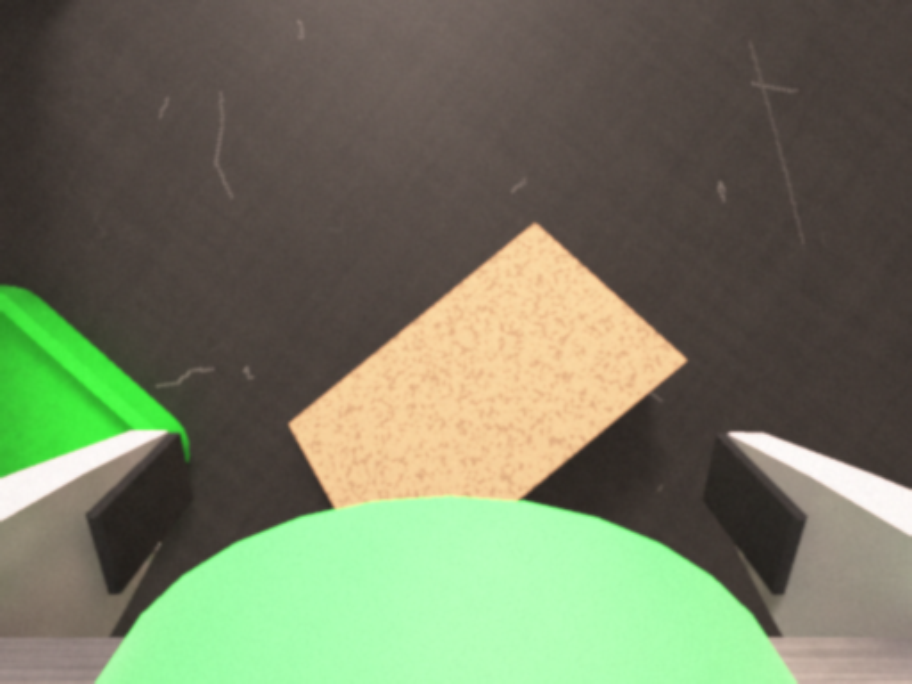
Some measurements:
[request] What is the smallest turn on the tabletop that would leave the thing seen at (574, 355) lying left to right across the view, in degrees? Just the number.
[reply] 39
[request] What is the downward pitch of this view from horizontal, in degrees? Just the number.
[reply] 89
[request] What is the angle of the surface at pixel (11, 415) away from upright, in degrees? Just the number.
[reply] 90
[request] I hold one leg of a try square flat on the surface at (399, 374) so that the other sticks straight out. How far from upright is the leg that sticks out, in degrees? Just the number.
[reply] 28
